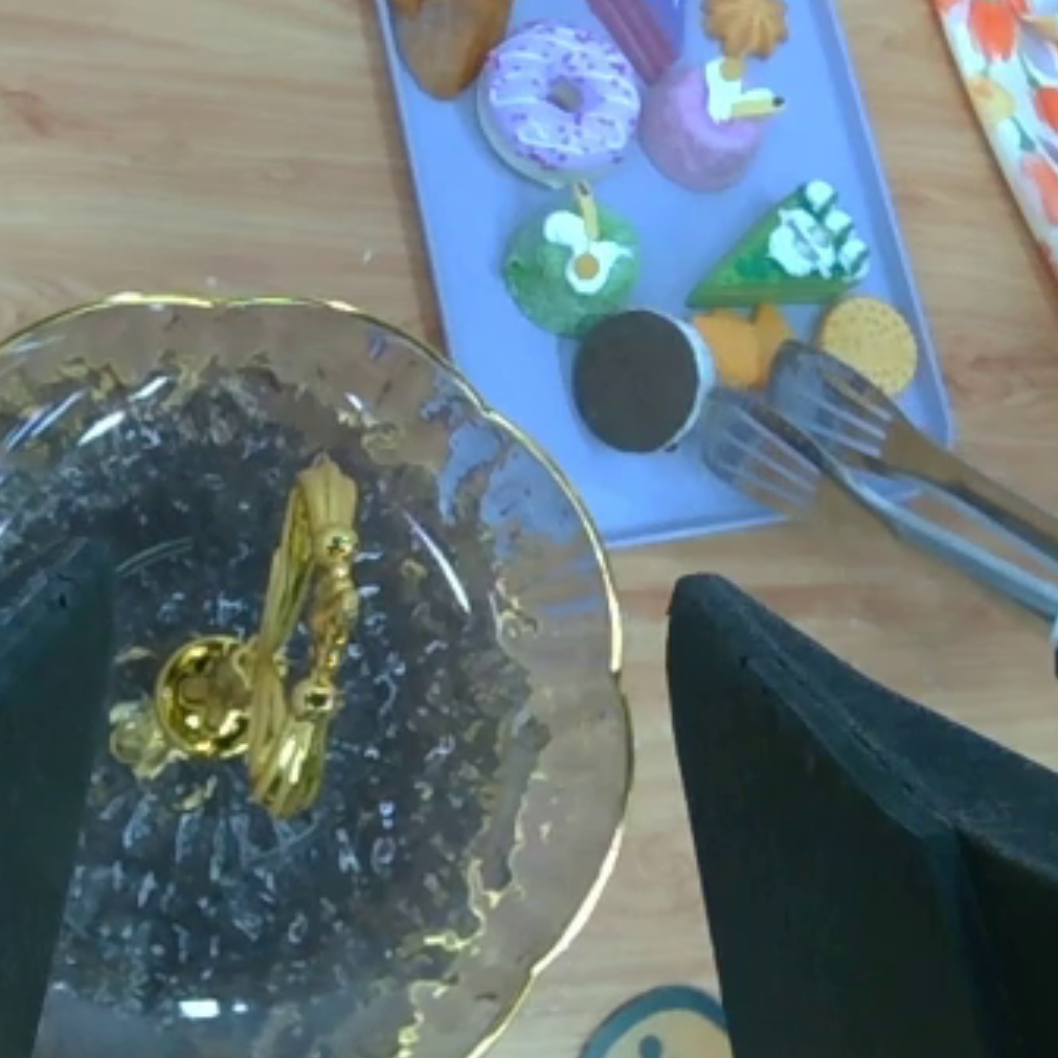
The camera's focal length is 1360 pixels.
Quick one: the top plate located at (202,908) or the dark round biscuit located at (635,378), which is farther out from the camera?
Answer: The dark round biscuit is further.
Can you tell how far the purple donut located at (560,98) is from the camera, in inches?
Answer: I'd say 22.6 inches.
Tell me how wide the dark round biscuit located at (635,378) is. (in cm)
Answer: 5.6 centimeters or so.
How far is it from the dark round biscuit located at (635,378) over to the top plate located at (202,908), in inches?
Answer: About 13.3 inches apart.
